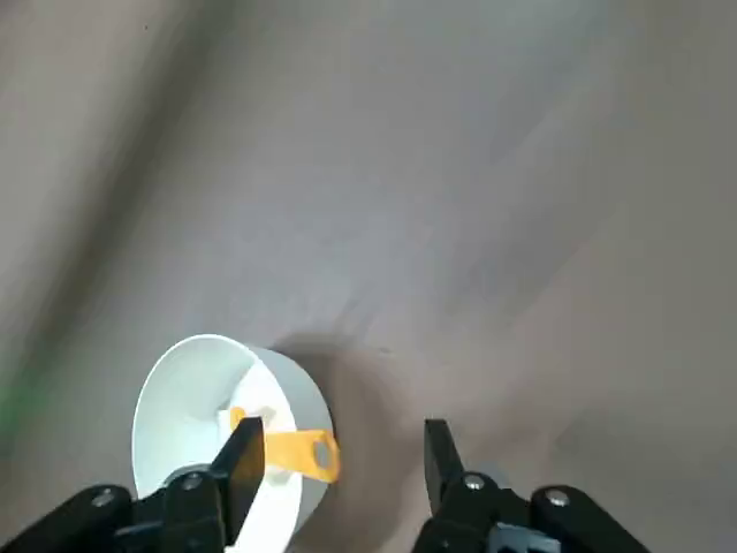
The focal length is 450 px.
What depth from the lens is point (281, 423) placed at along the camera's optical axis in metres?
0.24

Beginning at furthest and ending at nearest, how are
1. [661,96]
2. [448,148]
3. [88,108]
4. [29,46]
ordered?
[29,46]
[88,108]
[448,148]
[661,96]

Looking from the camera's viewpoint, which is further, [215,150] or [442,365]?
[215,150]

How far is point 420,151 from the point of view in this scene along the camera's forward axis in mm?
228

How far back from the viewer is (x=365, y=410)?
23.0 centimetres

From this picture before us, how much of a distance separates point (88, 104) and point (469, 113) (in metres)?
0.34

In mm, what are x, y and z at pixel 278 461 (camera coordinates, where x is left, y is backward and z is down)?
(41, -199, 82)

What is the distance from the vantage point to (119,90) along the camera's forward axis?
364 mm

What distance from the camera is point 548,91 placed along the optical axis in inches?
7.87

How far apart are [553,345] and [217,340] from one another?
0.526 ft

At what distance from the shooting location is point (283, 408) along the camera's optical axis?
24.6 cm

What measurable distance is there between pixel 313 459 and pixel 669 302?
151 mm

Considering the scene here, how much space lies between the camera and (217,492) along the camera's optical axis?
102 millimetres

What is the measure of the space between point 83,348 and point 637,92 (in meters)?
0.41

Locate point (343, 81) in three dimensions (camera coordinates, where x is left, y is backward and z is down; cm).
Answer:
(1.5, -25.5, -11.3)

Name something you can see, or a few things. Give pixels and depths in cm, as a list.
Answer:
- oil brush (288,448): 19.1 cm

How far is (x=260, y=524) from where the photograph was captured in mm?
230

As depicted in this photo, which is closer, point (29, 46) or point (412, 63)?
point (412, 63)
